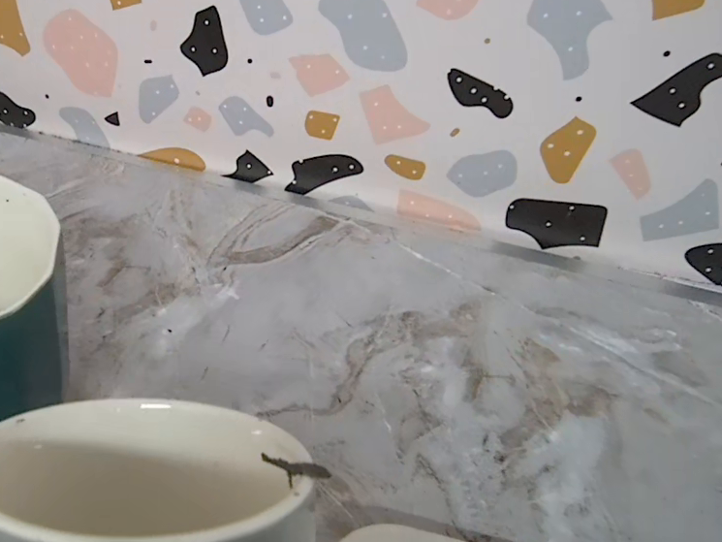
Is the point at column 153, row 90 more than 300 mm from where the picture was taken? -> yes
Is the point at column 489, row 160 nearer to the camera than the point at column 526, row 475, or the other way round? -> the point at column 526, row 475
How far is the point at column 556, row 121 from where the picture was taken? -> 432 mm
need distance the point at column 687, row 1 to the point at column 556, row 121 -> 77 mm
